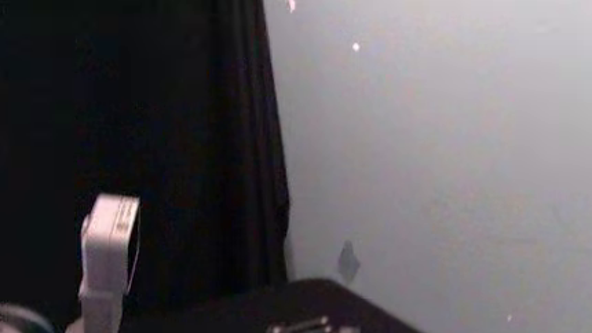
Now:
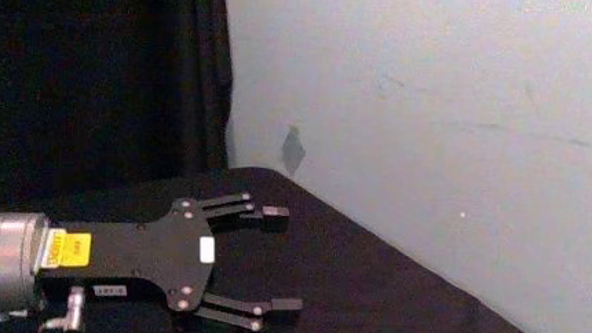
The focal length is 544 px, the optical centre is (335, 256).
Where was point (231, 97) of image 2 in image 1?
[290, 216]
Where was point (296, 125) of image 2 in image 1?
[350, 241]
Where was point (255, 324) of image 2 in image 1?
out of view
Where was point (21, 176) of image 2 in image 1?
hidden
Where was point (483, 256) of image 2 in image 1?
out of view
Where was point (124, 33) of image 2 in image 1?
[197, 171]
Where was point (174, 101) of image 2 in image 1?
[239, 223]
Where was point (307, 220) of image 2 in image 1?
[367, 327]
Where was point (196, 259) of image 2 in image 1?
out of view
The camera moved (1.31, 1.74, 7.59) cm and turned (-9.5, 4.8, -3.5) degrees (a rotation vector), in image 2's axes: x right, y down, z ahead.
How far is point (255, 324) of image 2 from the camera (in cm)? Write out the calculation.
Match in image 1: out of view, so can't triangulate
Depth ≈ 30.7 cm
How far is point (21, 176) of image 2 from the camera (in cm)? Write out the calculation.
Match in image 1: hidden, so can't triangulate
Depth ≈ 82.6 cm
